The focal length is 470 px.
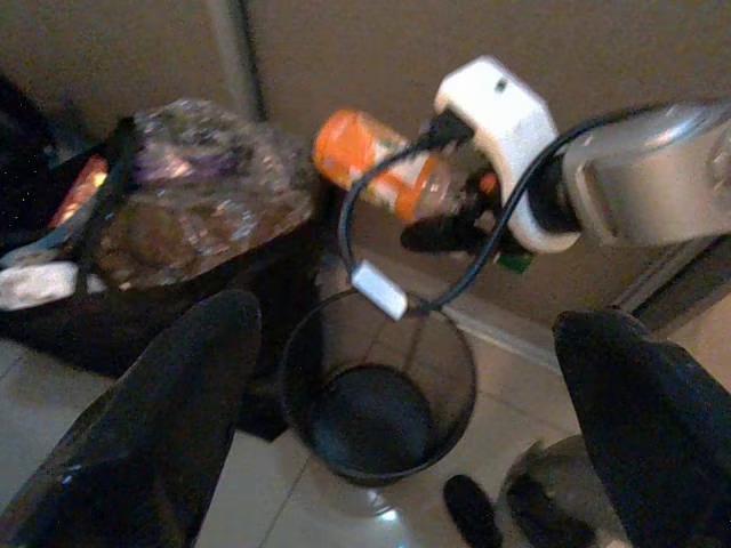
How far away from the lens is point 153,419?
61 millimetres

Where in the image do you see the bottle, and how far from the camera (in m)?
[348,145], 0.327 m

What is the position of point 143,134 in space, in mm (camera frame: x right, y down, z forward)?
(-299, -186, 612)

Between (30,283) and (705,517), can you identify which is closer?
(705,517)

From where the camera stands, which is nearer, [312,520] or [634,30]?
[634,30]

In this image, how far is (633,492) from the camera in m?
0.075

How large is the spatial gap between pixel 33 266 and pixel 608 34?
69.8cm

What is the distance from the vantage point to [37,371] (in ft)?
2.672

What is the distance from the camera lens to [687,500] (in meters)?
0.062

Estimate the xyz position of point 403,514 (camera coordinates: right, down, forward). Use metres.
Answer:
(0.056, 0.389, 0.750)

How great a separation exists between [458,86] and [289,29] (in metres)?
0.455

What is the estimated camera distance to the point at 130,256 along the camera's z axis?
23.50 inches

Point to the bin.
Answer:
(305, 416)

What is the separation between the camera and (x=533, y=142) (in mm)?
246

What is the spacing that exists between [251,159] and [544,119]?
445 millimetres

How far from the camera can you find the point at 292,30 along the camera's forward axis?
60.6 cm

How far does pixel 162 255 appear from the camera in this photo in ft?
1.878

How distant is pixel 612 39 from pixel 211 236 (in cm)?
48.6

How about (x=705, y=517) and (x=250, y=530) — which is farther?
(x=250, y=530)
